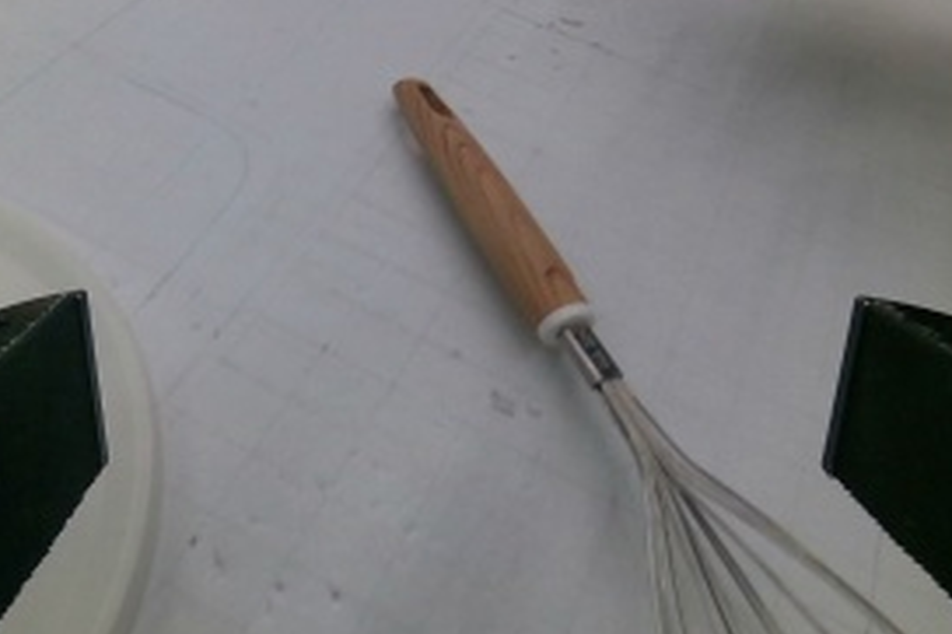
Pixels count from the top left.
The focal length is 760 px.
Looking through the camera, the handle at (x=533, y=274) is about 23 centimeters away.
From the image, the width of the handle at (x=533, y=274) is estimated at 2 centimeters.
